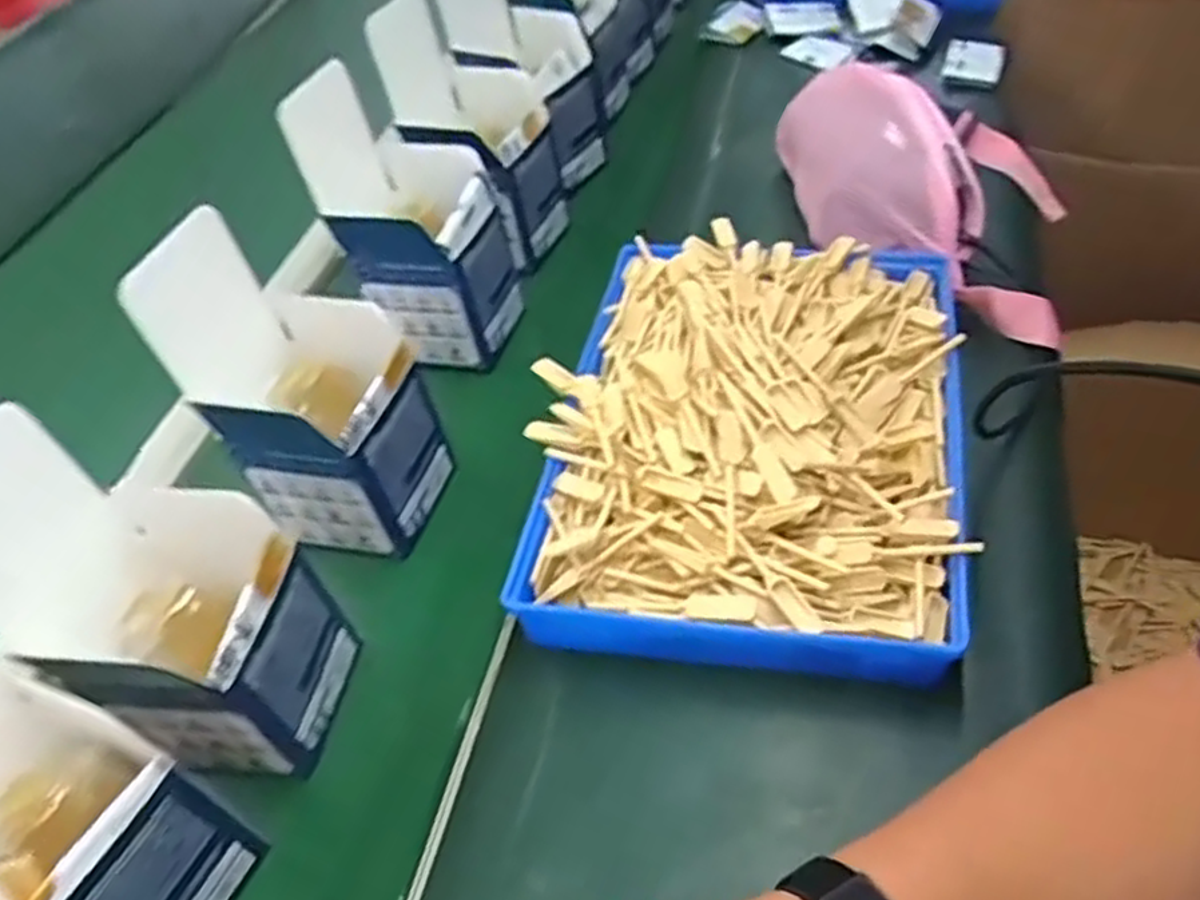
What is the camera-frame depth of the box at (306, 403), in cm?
48.7
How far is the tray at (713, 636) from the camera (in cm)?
51.9
